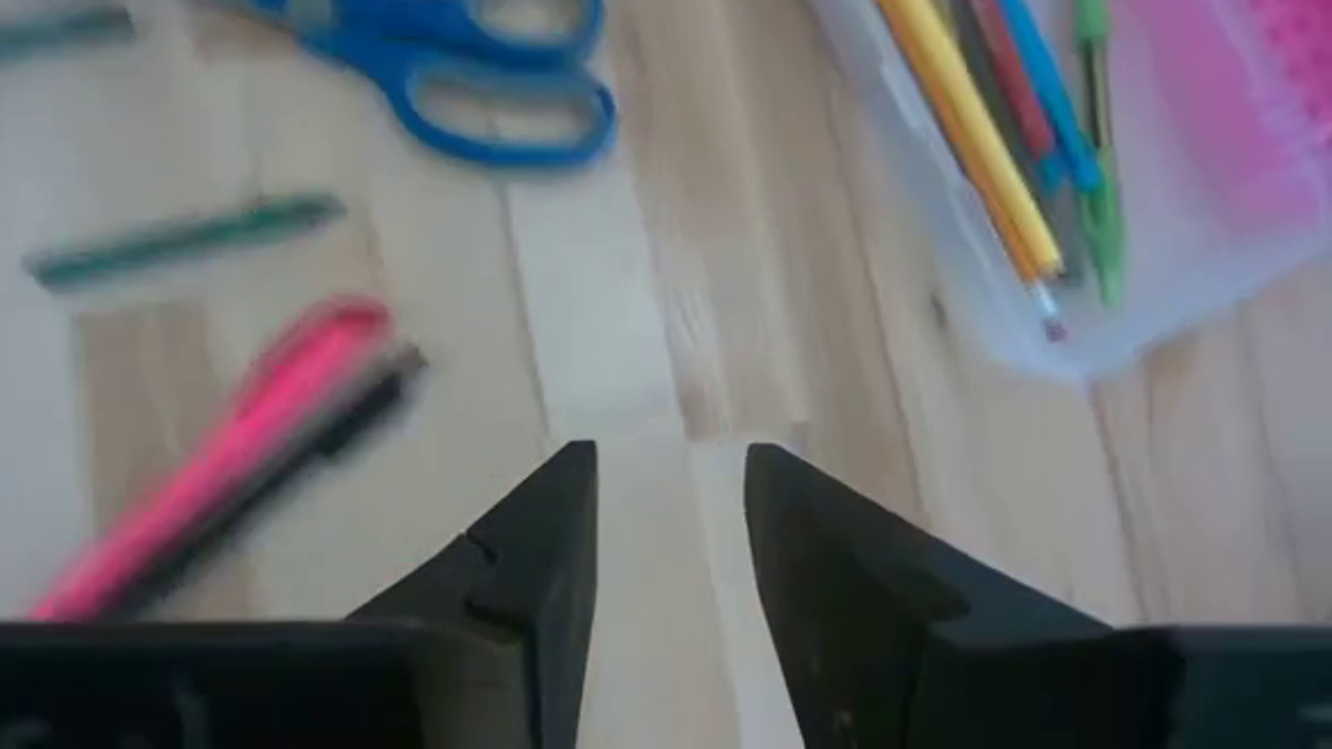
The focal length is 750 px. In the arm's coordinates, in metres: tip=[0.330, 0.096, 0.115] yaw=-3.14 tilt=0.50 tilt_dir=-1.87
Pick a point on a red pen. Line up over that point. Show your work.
Red pen: at (1004, 53)
Where the gripper would land: (570, 448)
Error right in the picture ≈ 0.154 m
Error up in the picture ≈ 0.141 m
Picture right, in the arm's axes = (cos(yaw), sin(yaw)) = (cos(-3.14), sin(-3.14)) = (-1.000, -0.002)
Picture up, in the arm's axes = (-sin(yaw), cos(yaw)) = (0.002, -1.000)
Move = error right · picture right + error up · picture up = 0.154 · (-1.000, -0.002) + 0.141 · (0.002, -1.000) = (-0.154, -0.141) m
Goal = tip + move = (0.330, 0.096) + (-0.154, -0.141) = (0.176, -0.045) m
Length of the move = √((-0.154)² + (-0.141)²) = 0.209 m
Lined up before the move (within 0.02 m)? 0.209 ≥ 0.02, so no
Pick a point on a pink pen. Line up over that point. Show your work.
Pink pen: at (323, 384)
Where the gripper would land: (570, 448)
Error right in the picture ≈ -0.077 m
Error up in the picture ≈ 0.019 m
Picture right, in the arm's axes = (cos(yaw), sin(yaw)) = (cos(-3.14), sin(-3.14)) = (-1.000, -0.002)
Picture up, in the arm's axes = (-sin(yaw), cos(yaw)) = (0.002, -1.000)
Move = error right · picture right + error up · picture up = -0.077 · (-1.000, -0.002) + 0.019 · (0.002, -1.000) = (0.077, -0.019) m
Goal = tip + move = (0.330, 0.096) + (0.077, -0.019) = (0.407, 0.077) m
Length of the move = √(0.077² + (-0.019)²) = 0.079 m
Lined up before the move (within 0.02 m)? 0.079 ≥ 0.02, so no
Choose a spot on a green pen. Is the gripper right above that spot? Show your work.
Green pen: at (1100, 213)
Where the gripper would land: (570, 448)
Error right in the picture ≈ 0.190 m
Error up in the picture ≈ 0.085 m
Picture right, in the arm's axes = (cos(yaw), sin(yaw)) = (cos(-3.14), sin(-3.14)) = (-1.000, -0.002)
Picture up, in the arm's axes = (-sin(yaw), cos(yaw)) = (0.002, -1.000)
Move = error right · picture right + error up · picture up = 0.190 · (-1.000, -0.002) + 0.085 · (0.002, -1.000) = (-0.190, -0.085) m
Goal = tip + move = (0.330, 0.096) + (-0.190, -0.085) = (0.140, 0.011) m
Length of the move = √((-0.190)² + (-0.085)²) = 0.208 m
Lined up (within 0.02 m)? 0.208 ≥ 0.02, so no
